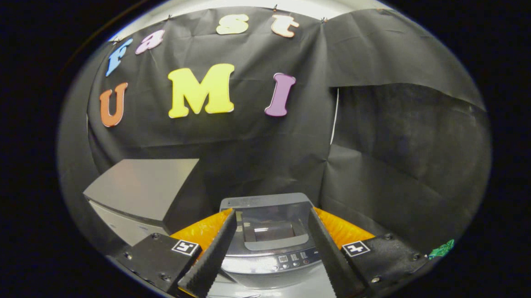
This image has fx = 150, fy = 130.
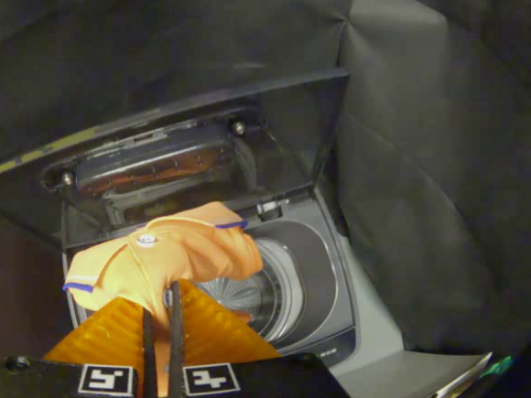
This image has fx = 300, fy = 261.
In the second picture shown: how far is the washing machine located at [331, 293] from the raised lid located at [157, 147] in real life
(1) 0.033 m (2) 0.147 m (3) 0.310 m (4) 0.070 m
(3)

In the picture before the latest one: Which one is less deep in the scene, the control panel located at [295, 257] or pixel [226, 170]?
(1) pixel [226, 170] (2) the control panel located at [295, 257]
(2)

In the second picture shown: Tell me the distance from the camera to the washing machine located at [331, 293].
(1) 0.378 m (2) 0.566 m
(1)

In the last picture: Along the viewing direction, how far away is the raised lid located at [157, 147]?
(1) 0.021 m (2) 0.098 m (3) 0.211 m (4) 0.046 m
(3)

